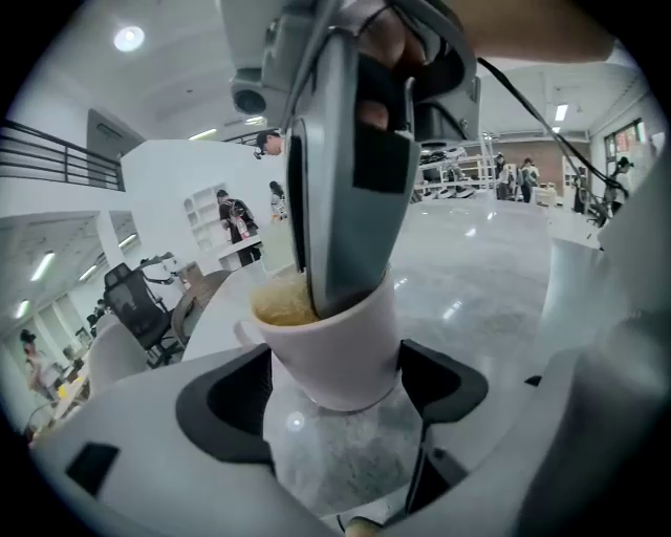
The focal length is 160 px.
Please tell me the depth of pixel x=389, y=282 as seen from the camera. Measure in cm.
7.6
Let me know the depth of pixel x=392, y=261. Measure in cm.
28.0
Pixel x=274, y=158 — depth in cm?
294.4
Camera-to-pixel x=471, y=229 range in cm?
31.4
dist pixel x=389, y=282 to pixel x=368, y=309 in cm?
1.7
